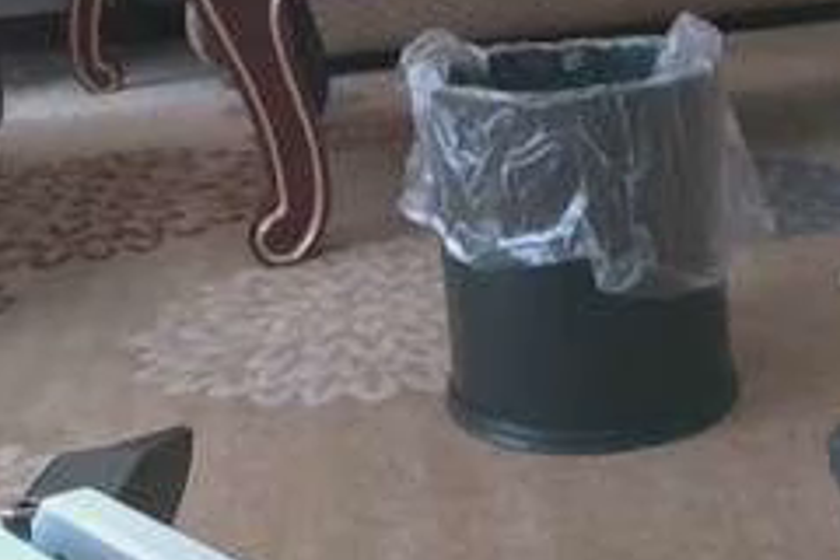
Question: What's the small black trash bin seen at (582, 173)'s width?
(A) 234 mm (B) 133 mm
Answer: A

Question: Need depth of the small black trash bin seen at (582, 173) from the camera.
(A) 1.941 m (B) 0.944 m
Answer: B

